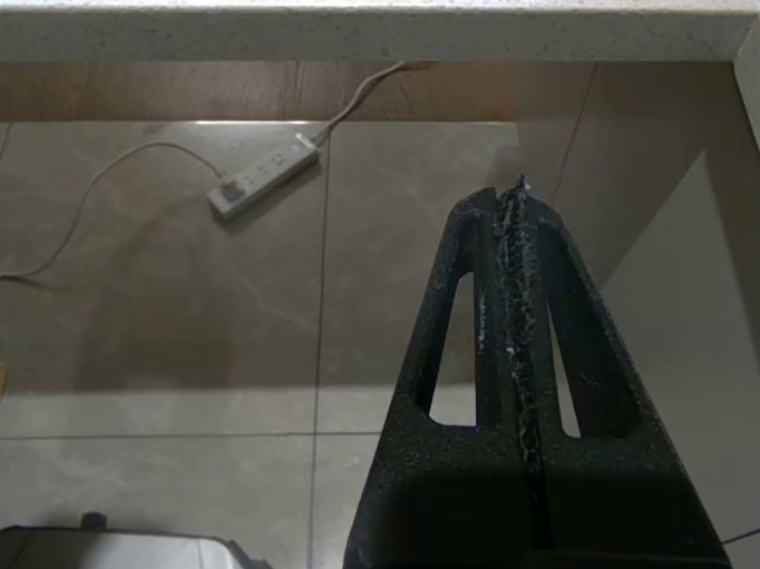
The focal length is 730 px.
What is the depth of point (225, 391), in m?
1.117
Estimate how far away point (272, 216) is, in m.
1.276
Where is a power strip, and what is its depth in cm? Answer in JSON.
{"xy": [293, 156], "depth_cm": 130.8}
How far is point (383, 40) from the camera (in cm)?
37.5
